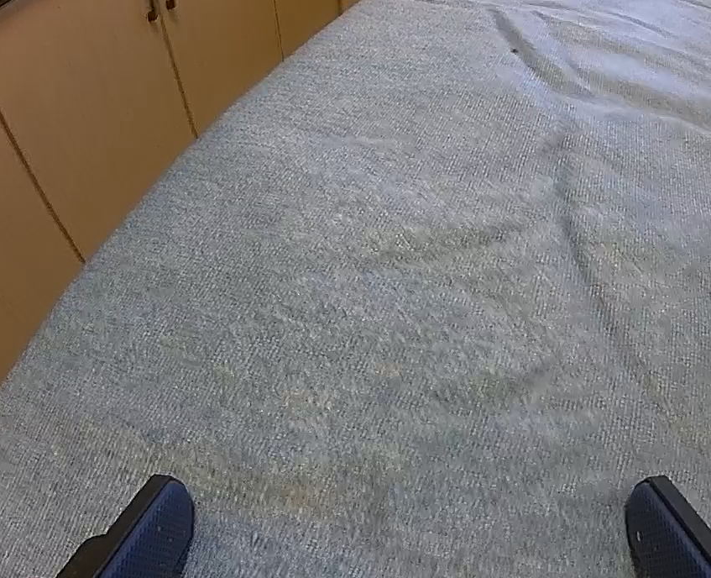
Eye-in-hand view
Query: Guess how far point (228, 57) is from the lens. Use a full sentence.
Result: Judging by eye, point (228, 57) is 43.3 in from the camera.
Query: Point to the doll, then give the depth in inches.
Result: I can't spot any doll.
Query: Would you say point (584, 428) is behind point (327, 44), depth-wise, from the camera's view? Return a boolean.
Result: False
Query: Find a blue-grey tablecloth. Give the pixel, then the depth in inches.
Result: (399, 293), 5.6 in
